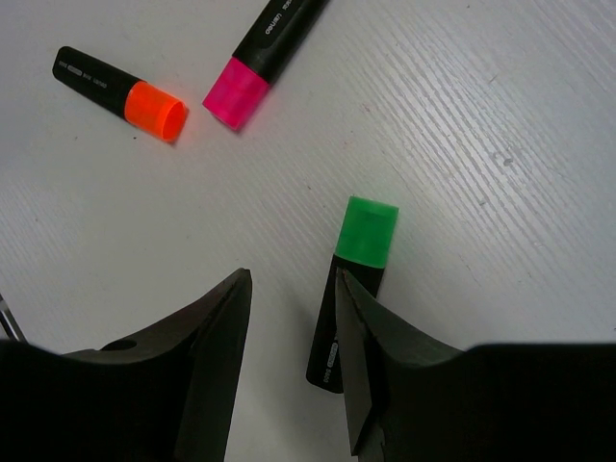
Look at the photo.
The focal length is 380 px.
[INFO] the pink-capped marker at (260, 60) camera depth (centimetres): 20.4
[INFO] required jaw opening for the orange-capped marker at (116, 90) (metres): 0.026
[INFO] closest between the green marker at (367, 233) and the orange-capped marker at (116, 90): green marker
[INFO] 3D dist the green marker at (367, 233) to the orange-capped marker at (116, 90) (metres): 0.177
